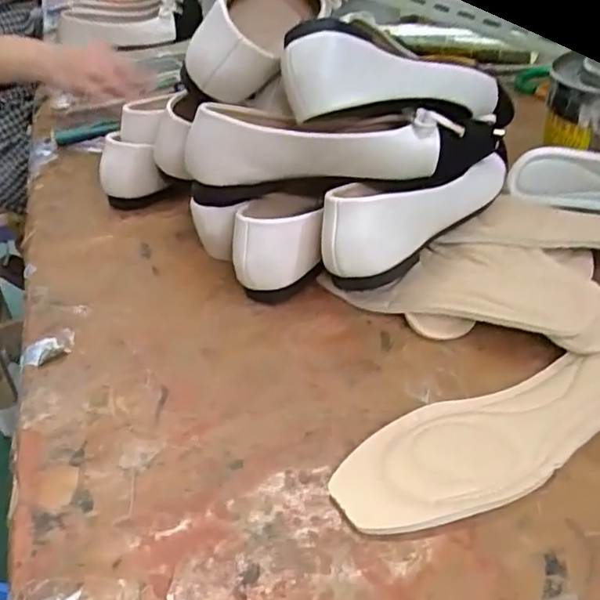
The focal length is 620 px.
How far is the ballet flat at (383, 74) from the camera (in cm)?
53.1
